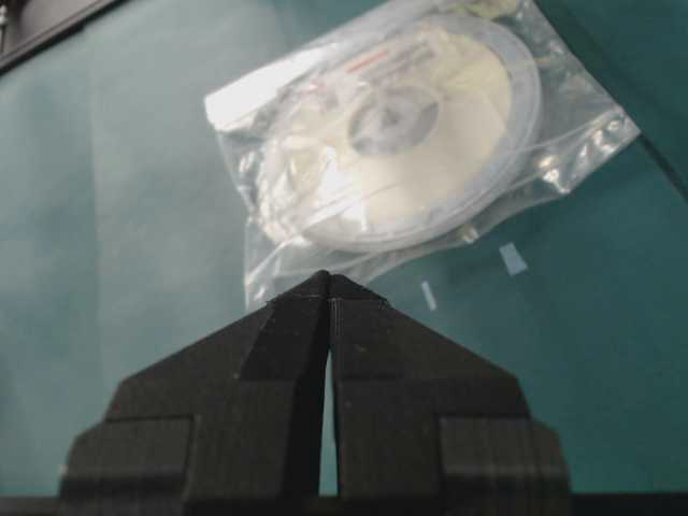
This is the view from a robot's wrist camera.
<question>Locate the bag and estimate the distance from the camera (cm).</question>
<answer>column 420, row 129, 42 cm</answer>
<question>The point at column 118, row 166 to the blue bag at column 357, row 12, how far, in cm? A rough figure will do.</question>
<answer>No blue bag in view, so I can't say.</answer>
